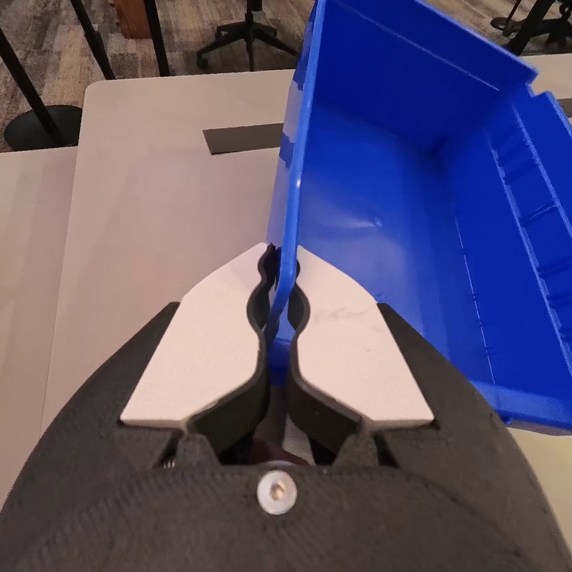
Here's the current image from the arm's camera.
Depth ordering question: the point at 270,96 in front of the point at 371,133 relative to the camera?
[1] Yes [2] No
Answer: 2
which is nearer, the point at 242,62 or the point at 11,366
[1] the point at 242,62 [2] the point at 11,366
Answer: 2
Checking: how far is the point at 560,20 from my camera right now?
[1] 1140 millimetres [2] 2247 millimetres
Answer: 2
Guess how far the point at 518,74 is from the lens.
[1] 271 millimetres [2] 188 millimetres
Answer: 1
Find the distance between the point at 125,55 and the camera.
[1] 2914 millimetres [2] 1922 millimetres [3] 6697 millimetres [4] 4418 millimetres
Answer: 2
